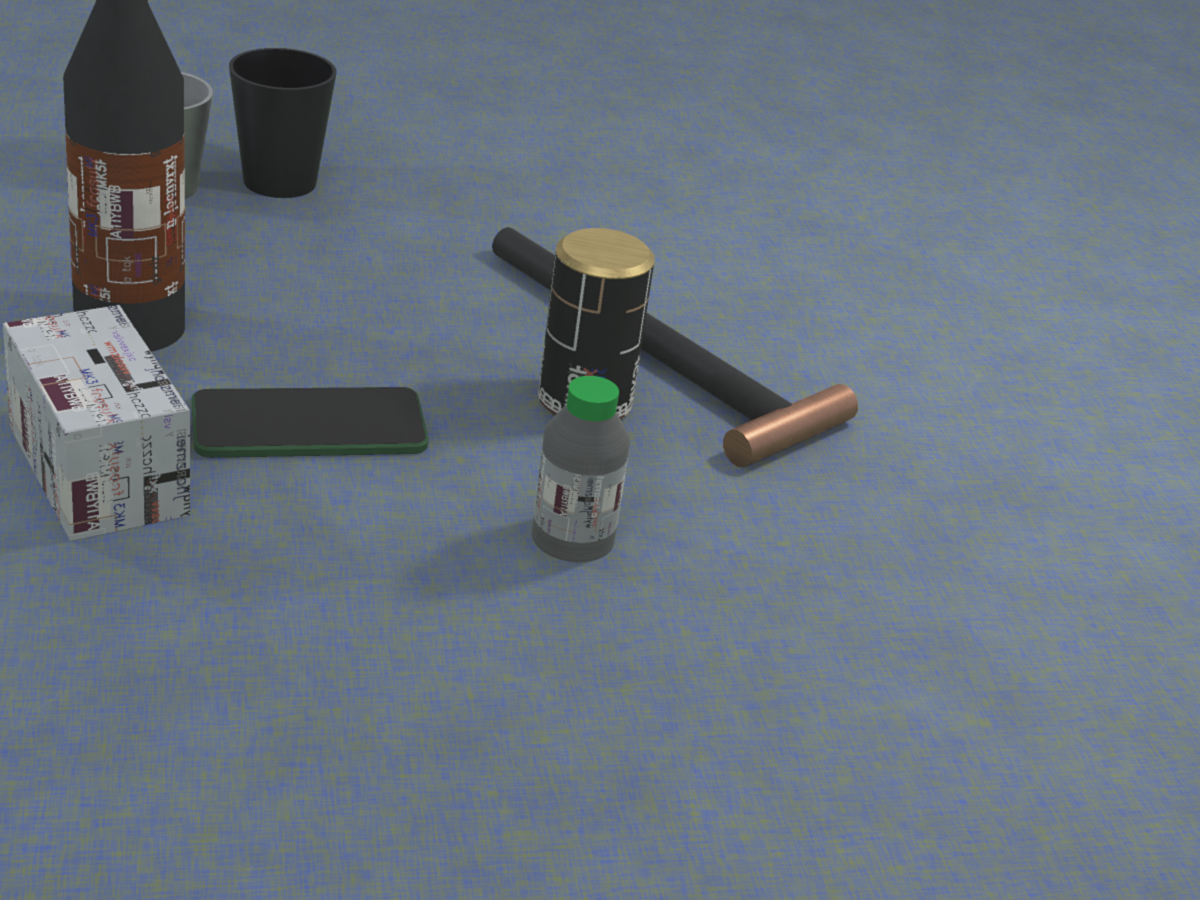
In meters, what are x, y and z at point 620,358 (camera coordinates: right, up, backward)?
(0.014, 0.061, -1.215)

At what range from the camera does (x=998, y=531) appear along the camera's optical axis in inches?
47.13

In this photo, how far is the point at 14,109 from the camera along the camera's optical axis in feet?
5.086

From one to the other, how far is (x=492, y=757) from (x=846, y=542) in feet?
1.031

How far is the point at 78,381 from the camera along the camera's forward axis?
1.072m

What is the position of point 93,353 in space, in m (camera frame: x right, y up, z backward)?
(-0.307, 0.058, -1.099)

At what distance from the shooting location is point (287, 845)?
0.892 m

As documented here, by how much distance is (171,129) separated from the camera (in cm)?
117.9

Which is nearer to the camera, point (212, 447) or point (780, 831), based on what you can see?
point (780, 831)

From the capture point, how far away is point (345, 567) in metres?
1.081

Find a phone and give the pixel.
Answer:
(307, 422)

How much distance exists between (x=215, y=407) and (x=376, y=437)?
10.9 cm

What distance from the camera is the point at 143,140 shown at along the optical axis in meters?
1.166

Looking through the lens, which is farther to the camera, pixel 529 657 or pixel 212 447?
pixel 212 447

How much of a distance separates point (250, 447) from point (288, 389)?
0.243ft

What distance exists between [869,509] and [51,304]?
1.947 ft

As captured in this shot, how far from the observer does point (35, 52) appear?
165.6cm

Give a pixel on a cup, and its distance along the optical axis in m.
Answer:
(281, 118), 1.424 m

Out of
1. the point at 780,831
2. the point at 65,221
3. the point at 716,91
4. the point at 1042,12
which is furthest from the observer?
the point at 1042,12
